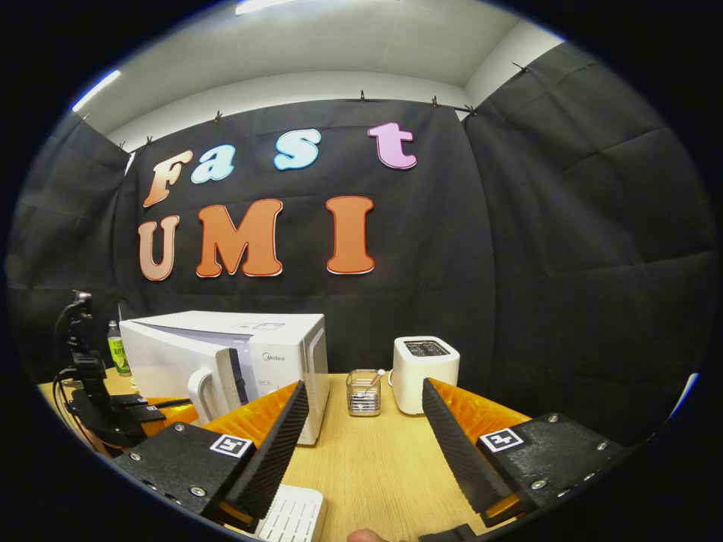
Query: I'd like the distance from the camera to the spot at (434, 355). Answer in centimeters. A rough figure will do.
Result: 41 cm
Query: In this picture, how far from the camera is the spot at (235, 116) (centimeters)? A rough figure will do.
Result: 83 cm
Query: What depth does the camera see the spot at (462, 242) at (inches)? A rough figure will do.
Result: 32 in
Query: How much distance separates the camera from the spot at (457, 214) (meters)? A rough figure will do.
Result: 0.82 m
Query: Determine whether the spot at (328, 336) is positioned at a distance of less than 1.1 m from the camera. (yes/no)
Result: Yes
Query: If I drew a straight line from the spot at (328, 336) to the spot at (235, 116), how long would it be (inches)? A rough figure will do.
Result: 49 in
